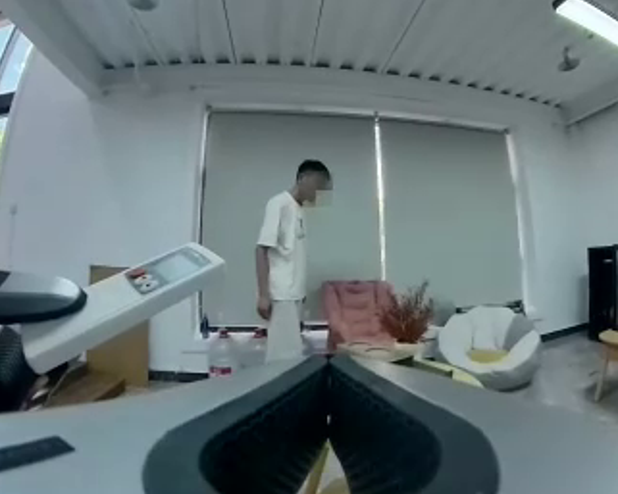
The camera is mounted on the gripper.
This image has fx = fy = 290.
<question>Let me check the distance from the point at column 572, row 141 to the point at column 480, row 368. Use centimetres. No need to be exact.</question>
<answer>318</answer>
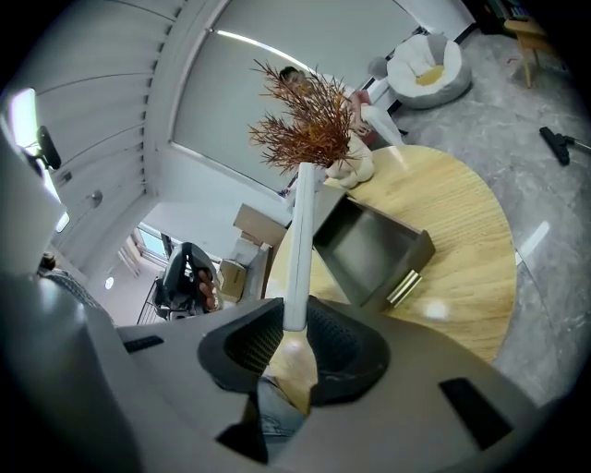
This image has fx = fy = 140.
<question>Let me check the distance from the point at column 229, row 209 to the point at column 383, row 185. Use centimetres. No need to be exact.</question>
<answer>258</answer>
